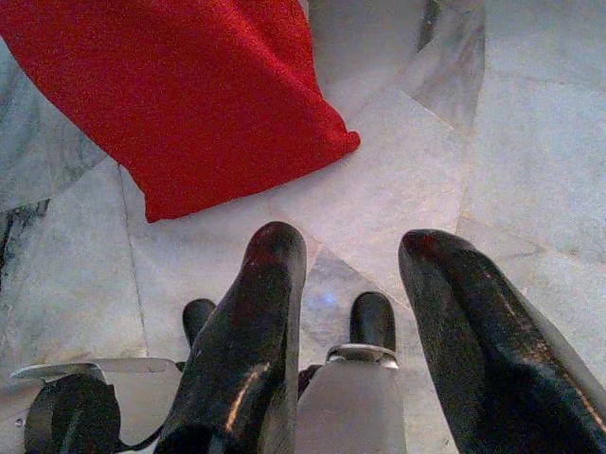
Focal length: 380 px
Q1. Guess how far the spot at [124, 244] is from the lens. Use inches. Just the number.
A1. 28

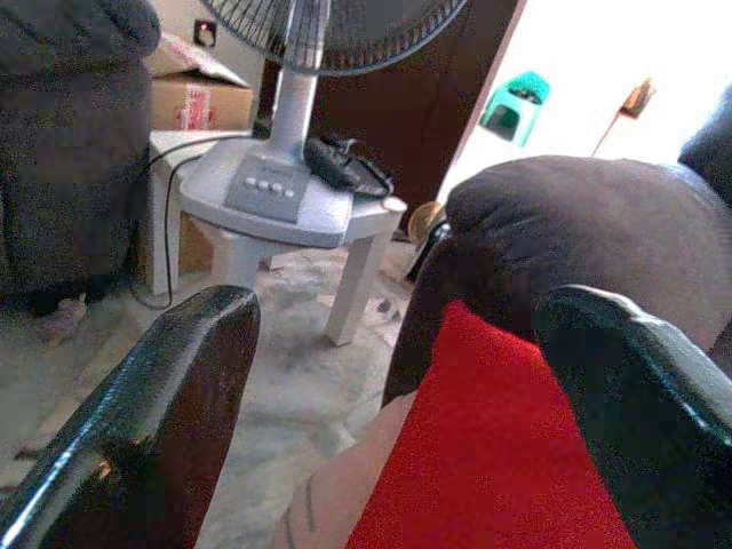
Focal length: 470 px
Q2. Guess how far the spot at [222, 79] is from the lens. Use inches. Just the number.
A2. 36

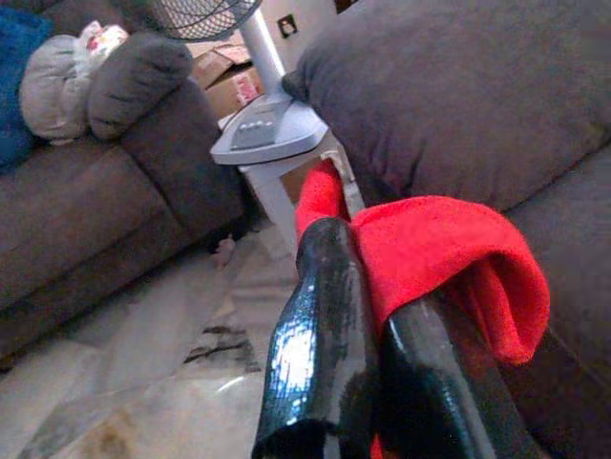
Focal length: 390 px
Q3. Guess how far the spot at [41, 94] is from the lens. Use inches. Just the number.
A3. 35

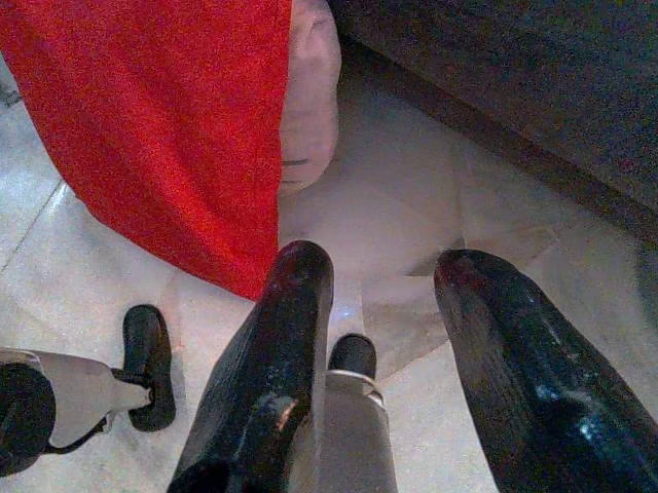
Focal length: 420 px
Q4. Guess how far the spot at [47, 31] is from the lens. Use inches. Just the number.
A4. 13

